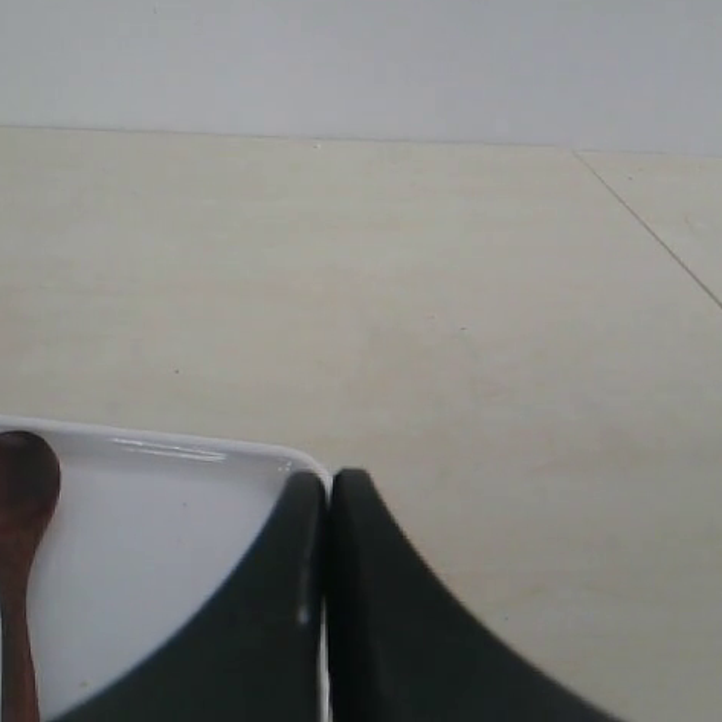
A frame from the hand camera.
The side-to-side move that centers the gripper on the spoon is 133 mm left.
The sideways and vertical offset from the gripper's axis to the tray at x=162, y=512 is 71 mm left and 119 mm down.
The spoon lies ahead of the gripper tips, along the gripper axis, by 173 mm.
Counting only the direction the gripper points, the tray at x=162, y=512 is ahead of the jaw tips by 178 mm.
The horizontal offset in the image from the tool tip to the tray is 71 mm left.
